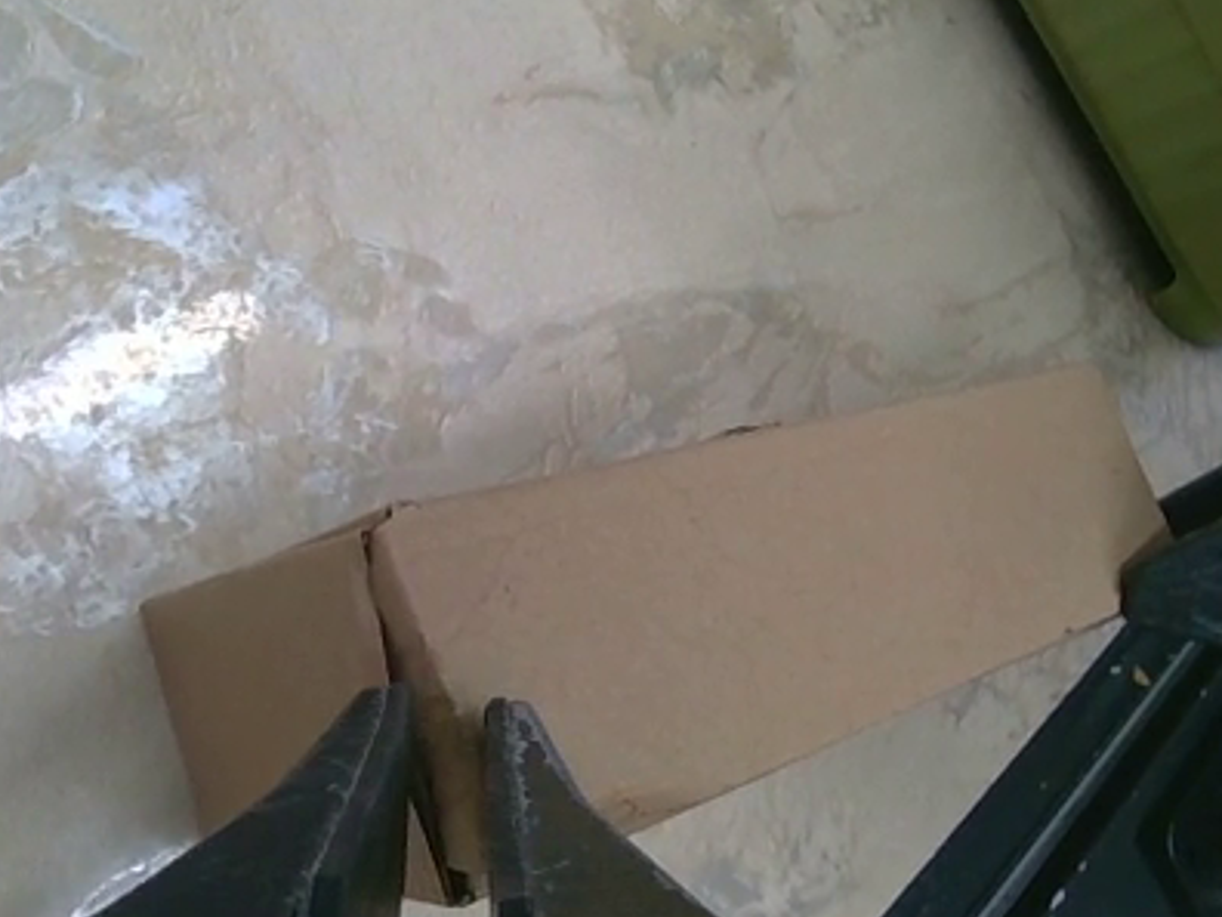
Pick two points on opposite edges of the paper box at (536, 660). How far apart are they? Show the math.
Real size ≈ 19.9 cm
Edge pixels: (191, 784), (1130, 449)
Size in pixels = sqrt((1130 - 191)^2 + (784 - 449)^2) = 997 px
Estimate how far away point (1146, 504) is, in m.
0.248
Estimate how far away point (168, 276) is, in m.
0.242
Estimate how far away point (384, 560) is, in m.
0.155
